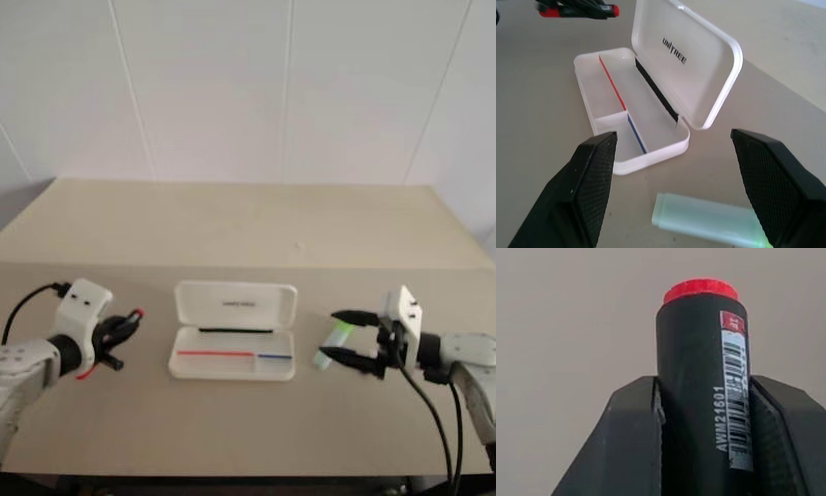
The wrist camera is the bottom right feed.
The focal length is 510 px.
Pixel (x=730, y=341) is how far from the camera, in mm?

I'd estimate 93 mm.

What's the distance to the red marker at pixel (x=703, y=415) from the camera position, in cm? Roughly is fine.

It's roughly 8 cm from the lens.

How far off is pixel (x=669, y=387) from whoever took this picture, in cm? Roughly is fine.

9 cm.

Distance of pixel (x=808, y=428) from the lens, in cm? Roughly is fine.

Somewhere near 7 cm.

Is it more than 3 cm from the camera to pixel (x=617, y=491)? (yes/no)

Yes.

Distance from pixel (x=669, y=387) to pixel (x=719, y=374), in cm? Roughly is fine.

Roughly 1 cm in a straight line.

